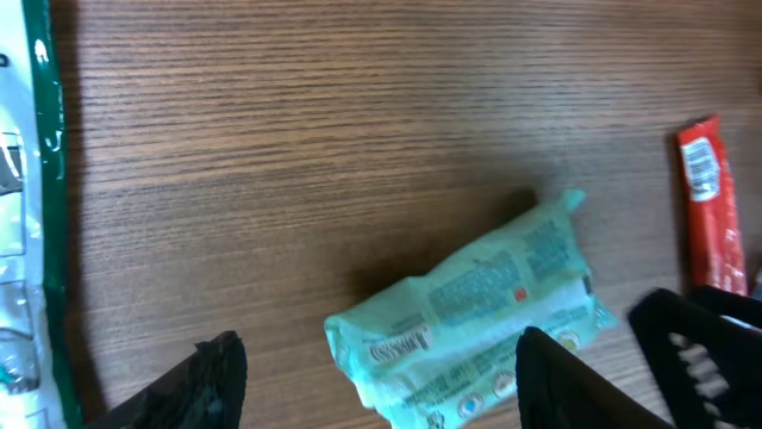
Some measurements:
- axial distance tip to the barcode at (x=703, y=167): 124 mm
- end effector lateral offset to the red packet at (x=710, y=190): right: 178 mm
- L/R of the green pack at (x=422, y=343) w.r.t. gripper: right
- sideways move to the barcode at (x=703, y=167): right: 171 mm
- wrist frame vert delta from the gripper's centerline to the barcode at (x=703, y=167): up: 6 mm
